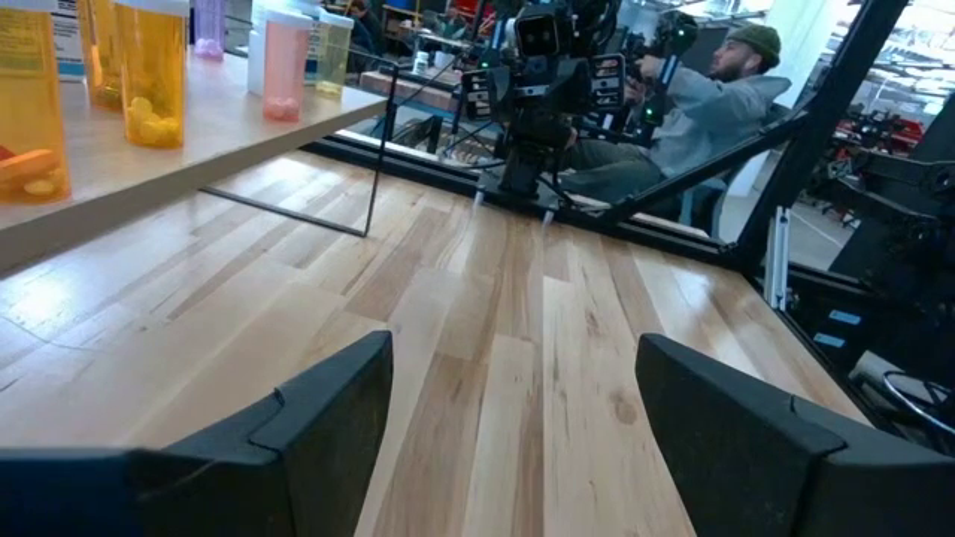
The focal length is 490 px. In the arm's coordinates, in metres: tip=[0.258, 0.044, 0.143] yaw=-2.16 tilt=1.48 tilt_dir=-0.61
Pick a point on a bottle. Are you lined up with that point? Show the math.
Bottle: at (35, 178)
Spot straight below the gripper: below the image
Offset right in the image ≈ -0.148 m
Offset up in the image ≈ 0.053 m
Image right, in the arm's axes = (cos(yaw), sin(yaw)) = (cos(-2.16), sin(-2.16)) = (-0.556, -0.831)
Image up, in the arm's axes = (-sin(yaw), cos(yaw)) = (0.831, -0.556)
Move = offset right * image right + offset up * image up = -0.148 * (-0.556, -0.831) + 0.053 * (0.831, -0.556) = (0.126, 0.094) m
New position = tip + move = (0.258, 0.044) + (0.126, 0.094) = (0.384, 0.138) m
Distance to move = sqrt(0.126^2 + 0.094^2) = 0.157 m
Lined up (within 0.02 m)? 0.157 >= 0.02, so no
